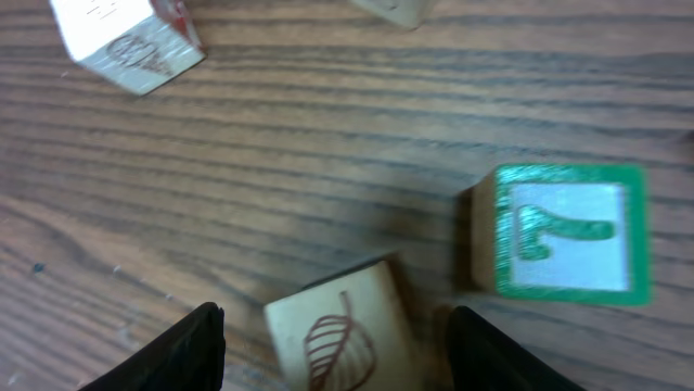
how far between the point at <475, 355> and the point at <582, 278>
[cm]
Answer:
Approximately 2.7 centimeters.
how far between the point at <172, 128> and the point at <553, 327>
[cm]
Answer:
Approximately 14.3 centimeters.
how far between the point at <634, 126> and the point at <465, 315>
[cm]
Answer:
Approximately 7.6 centimeters.
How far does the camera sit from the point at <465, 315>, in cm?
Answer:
I'd say 8.4 centimeters.
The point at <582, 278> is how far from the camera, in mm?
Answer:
72 millimeters or so.
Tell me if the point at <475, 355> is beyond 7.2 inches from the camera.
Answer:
no
